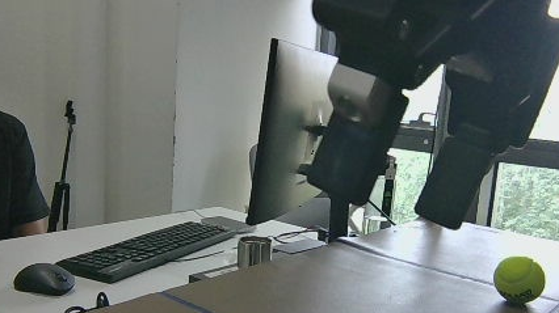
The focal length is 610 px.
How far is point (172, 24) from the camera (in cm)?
235.6
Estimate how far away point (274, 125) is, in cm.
105.2
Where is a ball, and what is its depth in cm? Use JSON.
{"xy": [518, 276], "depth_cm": 82.8}
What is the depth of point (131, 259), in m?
1.197
